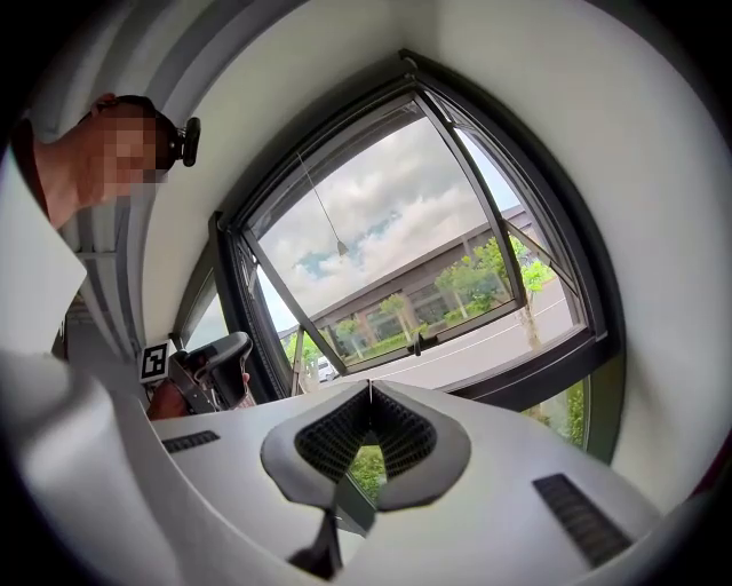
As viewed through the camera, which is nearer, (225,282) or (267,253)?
(225,282)

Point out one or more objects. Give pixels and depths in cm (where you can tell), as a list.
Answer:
- small knob [341, 246]: 56.6 cm
- thin pull cord [325, 212]

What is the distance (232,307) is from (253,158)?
485mm

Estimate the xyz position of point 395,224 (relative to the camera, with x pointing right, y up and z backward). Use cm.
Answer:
(7.9, 22.3, -51.1)

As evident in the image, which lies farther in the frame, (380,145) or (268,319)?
(268,319)

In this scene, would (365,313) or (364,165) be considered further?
(365,313)

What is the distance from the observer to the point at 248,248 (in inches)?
22.29

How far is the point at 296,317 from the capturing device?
0.668 metres

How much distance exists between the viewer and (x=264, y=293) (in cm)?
59.7

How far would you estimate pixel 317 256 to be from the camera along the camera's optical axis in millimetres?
594

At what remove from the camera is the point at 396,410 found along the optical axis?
0.260 feet

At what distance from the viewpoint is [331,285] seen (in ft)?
2.055

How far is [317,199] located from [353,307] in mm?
400

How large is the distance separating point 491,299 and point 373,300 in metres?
0.413

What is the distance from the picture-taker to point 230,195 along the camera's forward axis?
0.475m

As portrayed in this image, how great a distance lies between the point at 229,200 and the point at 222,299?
0.370 metres

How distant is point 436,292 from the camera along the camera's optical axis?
559 millimetres

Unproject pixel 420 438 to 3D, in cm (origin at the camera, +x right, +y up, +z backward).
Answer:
(2.3, -6.4, -6.3)
